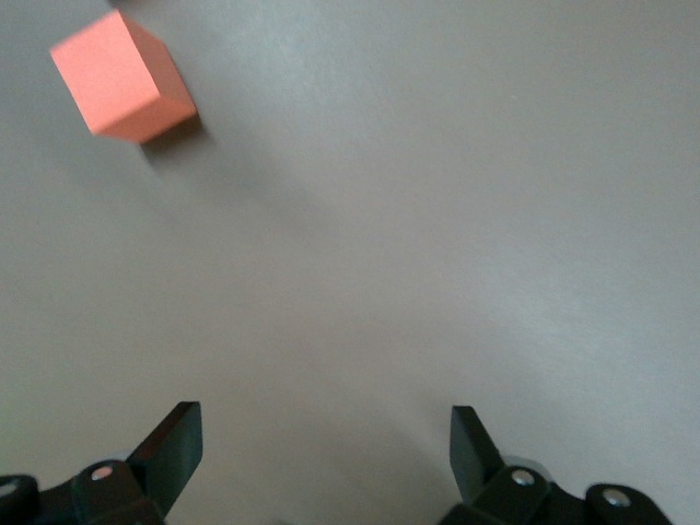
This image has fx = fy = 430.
### Work out how far the spot at (525, 373) is from the camera's viewpoint.
36.3cm.

### Work out how far the spot at (78, 56) is from the camera's viewpoint.
29.4cm.

### Work out how far the spot at (419, 432) is from the camera's viewpoint.
37.9cm.

